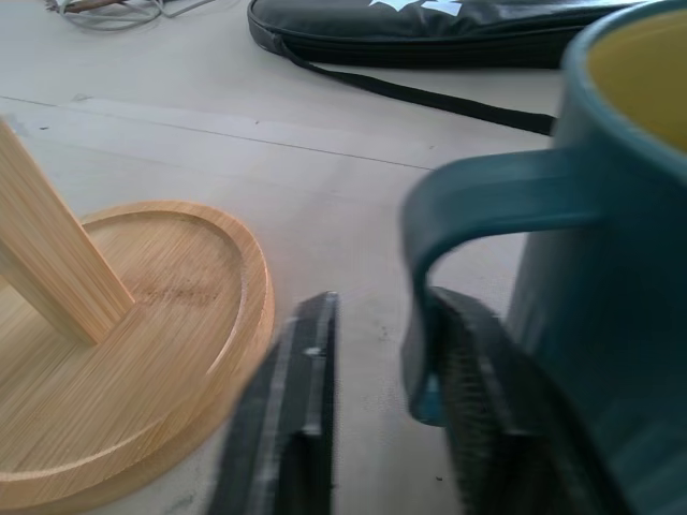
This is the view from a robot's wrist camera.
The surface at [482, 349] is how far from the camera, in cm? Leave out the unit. 7.0
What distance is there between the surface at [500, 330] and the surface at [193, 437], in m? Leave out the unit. 0.097
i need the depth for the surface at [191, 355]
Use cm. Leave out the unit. 14.1
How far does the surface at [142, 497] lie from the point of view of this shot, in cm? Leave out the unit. 11.7
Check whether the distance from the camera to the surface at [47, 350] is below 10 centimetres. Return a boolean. False
